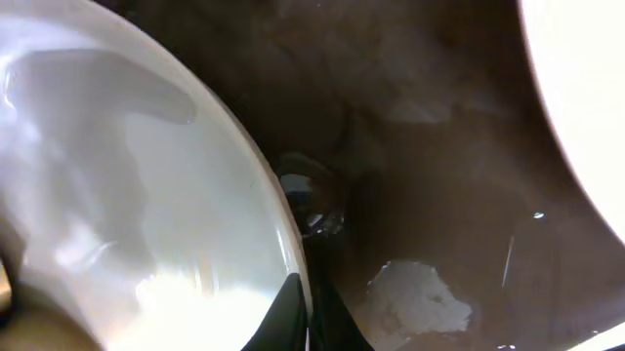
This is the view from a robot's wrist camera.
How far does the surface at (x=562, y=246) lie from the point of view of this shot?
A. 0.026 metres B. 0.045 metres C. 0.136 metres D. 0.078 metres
D. 0.078 metres
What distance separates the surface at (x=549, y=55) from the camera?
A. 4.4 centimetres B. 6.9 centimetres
B. 6.9 centimetres
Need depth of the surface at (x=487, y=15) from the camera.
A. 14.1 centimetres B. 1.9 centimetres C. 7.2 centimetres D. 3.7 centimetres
C. 7.2 centimetres
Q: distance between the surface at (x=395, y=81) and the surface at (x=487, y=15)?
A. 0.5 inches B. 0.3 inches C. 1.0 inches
C. 1.0 inches
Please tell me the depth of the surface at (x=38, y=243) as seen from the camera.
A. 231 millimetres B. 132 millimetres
B. 132 millimetres
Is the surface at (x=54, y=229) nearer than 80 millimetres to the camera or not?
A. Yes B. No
B. No
